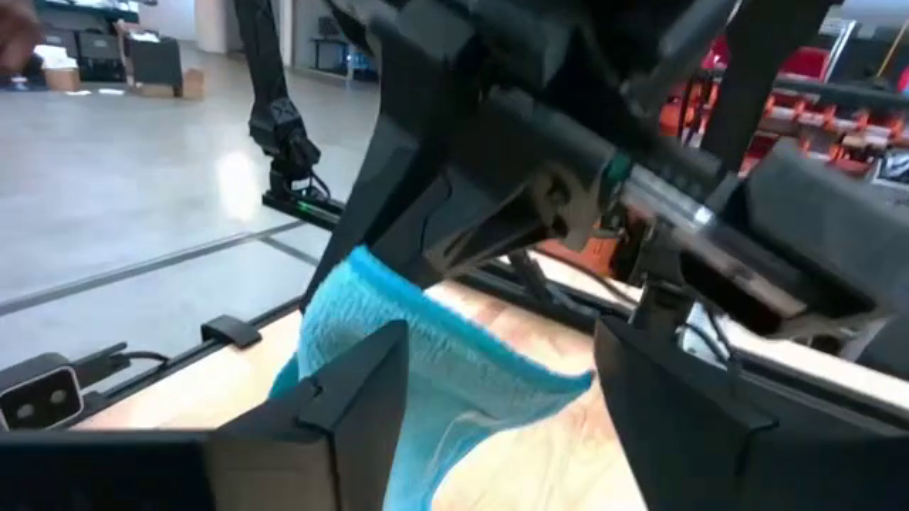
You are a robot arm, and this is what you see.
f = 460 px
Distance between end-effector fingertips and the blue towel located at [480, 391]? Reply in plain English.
Straight-line range from the fingertips to the blue towel located at [480, 391]: 0.014 m.
